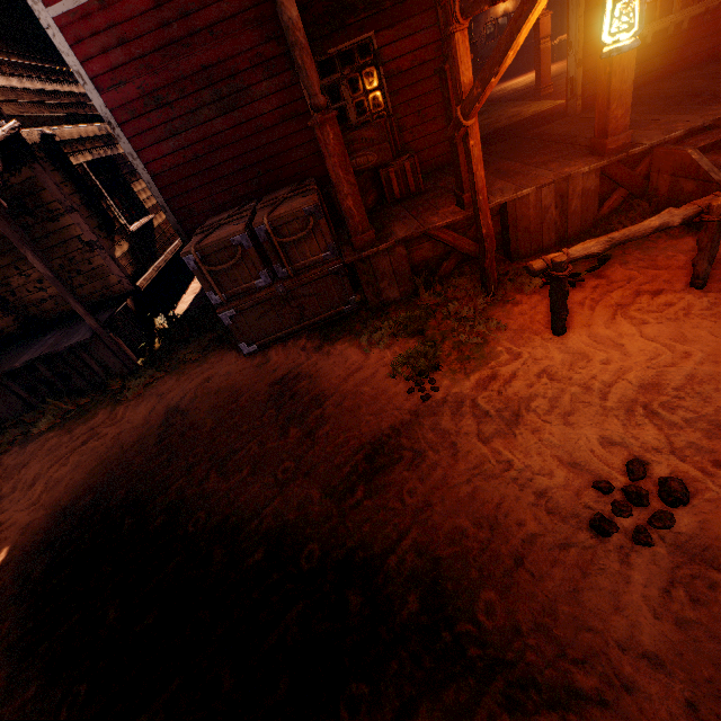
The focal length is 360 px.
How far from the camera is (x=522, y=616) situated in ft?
7.27

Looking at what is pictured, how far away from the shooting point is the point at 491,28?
47.3 feet

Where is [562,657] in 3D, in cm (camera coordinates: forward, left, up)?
(203, -114, -167)

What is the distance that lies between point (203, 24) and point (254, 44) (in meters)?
0.77

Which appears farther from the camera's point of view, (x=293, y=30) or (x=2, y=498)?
(x=2, y=498)

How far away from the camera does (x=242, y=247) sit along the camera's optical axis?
16.8 ft

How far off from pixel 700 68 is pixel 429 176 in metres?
5.25

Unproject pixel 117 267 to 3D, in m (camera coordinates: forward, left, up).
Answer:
(7.38, 4.97, 1.90)

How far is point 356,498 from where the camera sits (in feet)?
10.5

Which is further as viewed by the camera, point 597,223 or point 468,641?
point 597,223

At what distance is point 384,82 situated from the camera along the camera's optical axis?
6340 mm

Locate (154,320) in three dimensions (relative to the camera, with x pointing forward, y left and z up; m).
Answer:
(7.74, 4.41, 0.86)

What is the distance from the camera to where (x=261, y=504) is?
352 centimetres

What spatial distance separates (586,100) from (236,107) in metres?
6.60

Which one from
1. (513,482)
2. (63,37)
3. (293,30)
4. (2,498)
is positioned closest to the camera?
(513,482)

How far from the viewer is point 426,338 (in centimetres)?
468

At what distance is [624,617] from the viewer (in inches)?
81.4

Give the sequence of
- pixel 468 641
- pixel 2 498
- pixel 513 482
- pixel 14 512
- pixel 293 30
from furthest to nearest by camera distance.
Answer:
1. pixel 2 498
2. pixel 14 512
3. pixel 293 30
4. pixel 513 482
5. pixel 468 641

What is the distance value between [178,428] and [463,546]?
405 cm

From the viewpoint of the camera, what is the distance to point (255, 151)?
670 centimetres

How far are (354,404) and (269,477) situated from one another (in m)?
1.20

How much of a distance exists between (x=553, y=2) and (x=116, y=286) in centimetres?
1915

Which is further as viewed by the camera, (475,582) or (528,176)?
(528,176)
